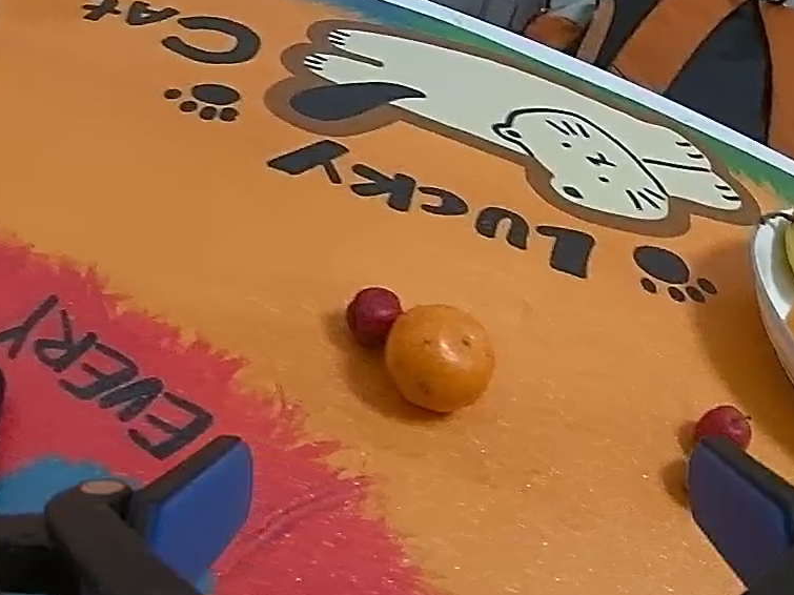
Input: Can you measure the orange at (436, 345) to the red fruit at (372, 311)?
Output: My estimate is 37 millimeters.
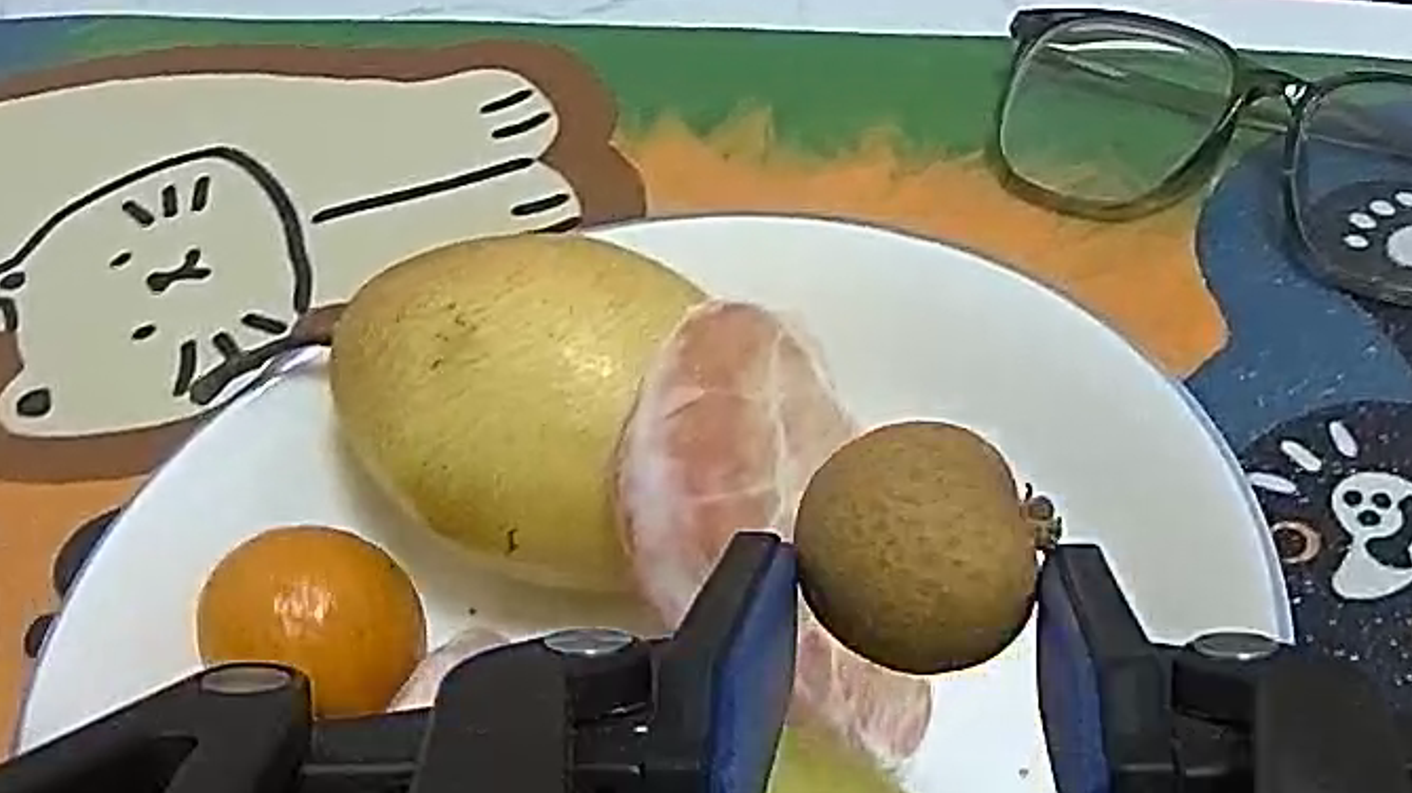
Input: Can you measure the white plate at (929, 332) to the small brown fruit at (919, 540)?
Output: My estimate is 147 millimeters.
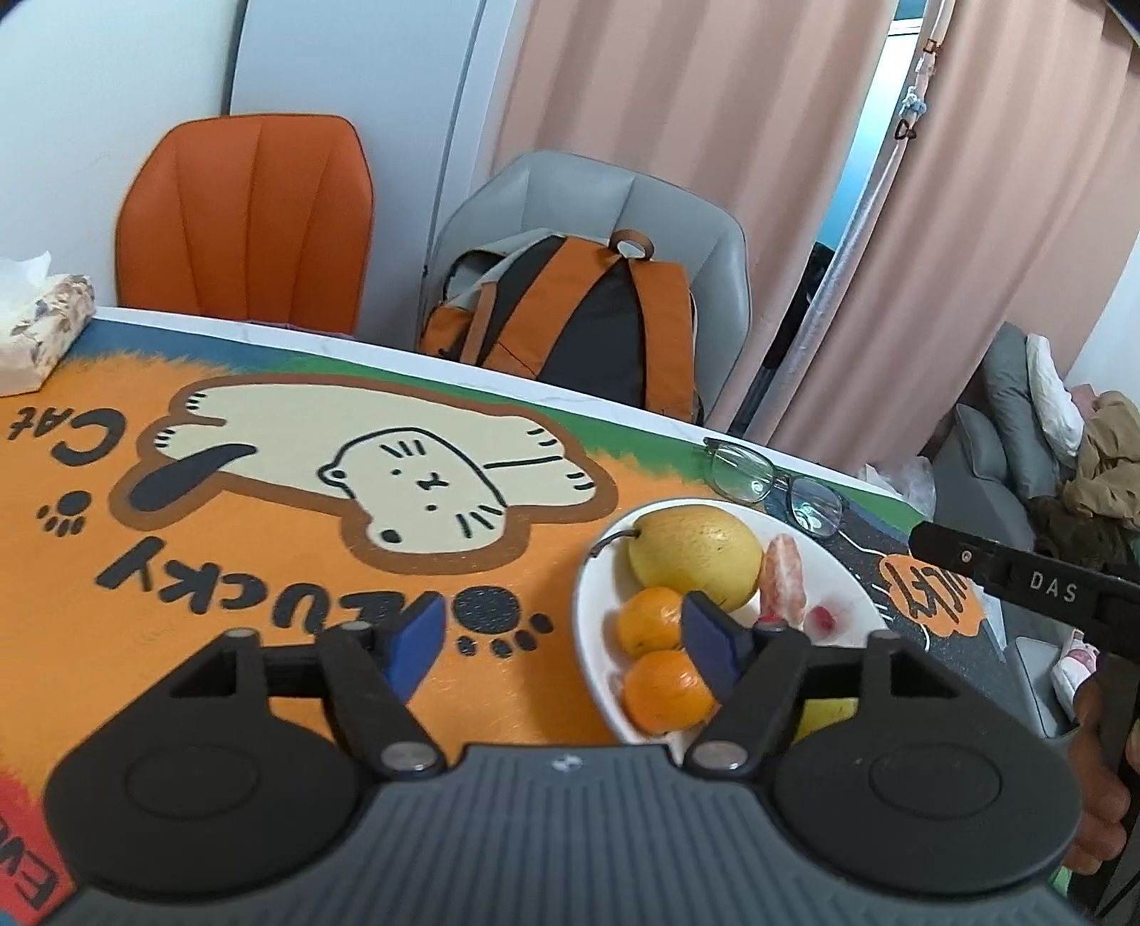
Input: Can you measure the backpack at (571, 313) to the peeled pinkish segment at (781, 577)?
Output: My estimate is 477 millimeters.
